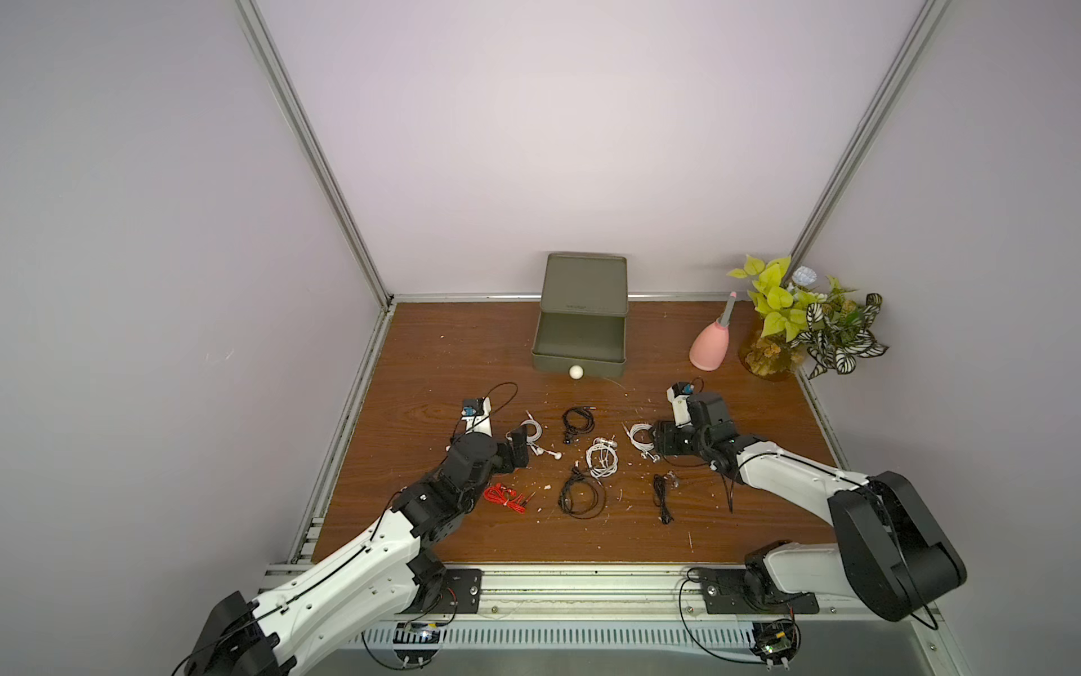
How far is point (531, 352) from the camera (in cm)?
85.8
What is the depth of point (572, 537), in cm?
81.7
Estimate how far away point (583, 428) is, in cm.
96.1
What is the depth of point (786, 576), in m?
0.609
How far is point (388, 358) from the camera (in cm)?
111.2
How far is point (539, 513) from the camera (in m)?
0.845
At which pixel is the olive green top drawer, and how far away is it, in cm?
(580, 333), 94.7 cm
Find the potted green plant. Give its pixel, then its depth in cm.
(796, 325), 85.0 cm
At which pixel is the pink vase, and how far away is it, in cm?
(708, 349), 102.9 cm
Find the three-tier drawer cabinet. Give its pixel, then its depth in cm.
(583, 293), 95.5 cm
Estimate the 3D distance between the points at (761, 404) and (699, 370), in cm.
16.4
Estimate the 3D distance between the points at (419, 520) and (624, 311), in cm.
57.8
